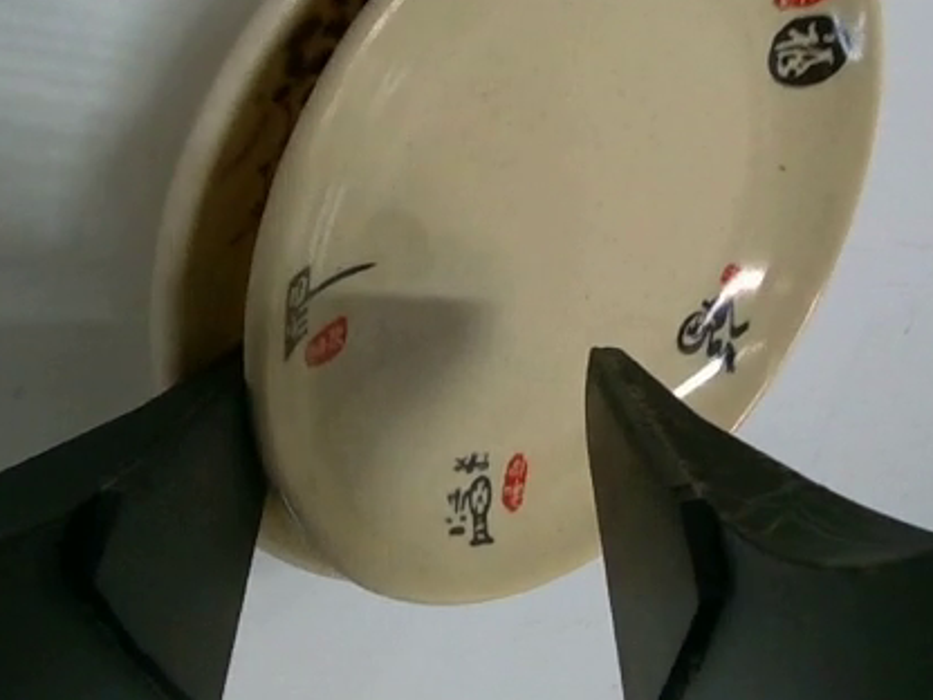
[request] Determine how far the end effector tips are from the cream plate at 590,124. Give it in m.
[reply] 0.054m
